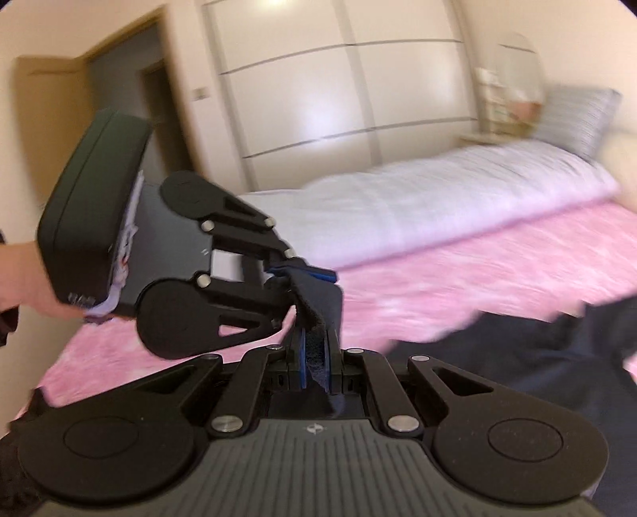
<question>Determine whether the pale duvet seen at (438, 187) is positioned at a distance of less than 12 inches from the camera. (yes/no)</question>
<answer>No.</answer>
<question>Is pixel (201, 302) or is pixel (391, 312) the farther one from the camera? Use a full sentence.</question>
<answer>Measured from the camera, the farther of pixel (201, 302) and pixel (391, 312) is pixel (391, 312).</answer>
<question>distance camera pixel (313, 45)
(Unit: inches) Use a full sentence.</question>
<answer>The range from the camera to pixel (313, 45) is 51.2 inches.</answer>
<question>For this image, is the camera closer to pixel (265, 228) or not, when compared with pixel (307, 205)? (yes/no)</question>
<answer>Yes.</answer>
